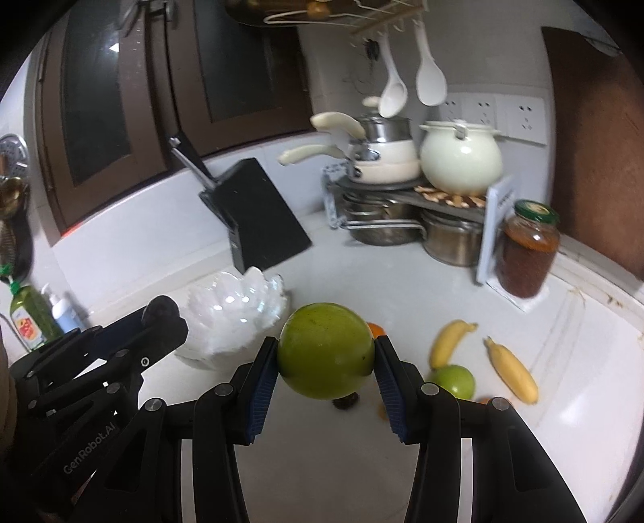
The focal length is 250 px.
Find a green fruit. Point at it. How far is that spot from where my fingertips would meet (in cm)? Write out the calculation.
Where the fingertips would meet: pixel (327, 345), depth ~ 12.9 cm
Green fruit: pixel (325, 349), depth ~ 10.0 cm
Forward = object depth - fingertip depth = 10.0 - 12.9 = -2.9 cm
Right of the fingertips ~ -0.1 cm
Down from the fingertips ~ -0.6 cm
Distance = sqrt(forward**2 + right**2 + down**2) = sqrt((-2.9)**2 + (-0.1)**2 + (-0.6)**2) = 3.0 cm
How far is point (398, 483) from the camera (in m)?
0.163
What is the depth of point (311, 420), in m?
0.239
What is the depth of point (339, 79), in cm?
49.9
